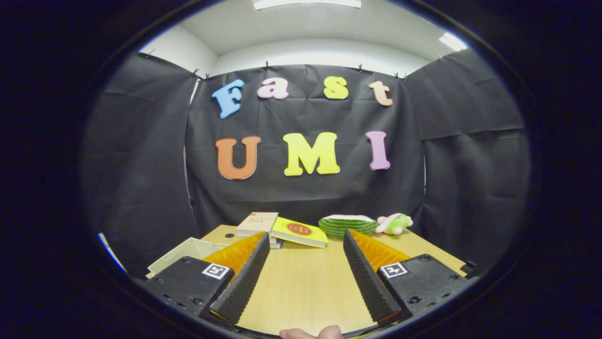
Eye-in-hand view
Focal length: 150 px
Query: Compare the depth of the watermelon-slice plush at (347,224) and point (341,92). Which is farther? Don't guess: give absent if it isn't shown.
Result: Point (341,92) is further.
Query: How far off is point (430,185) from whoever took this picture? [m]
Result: Maybe 0.851 m.
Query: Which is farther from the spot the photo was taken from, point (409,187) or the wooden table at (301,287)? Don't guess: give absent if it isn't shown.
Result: My answer is point (409,187).
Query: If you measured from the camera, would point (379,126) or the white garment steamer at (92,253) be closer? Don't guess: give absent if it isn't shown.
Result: absent
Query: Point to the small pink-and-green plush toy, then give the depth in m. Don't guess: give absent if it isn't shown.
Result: (395,223), 0.632 m
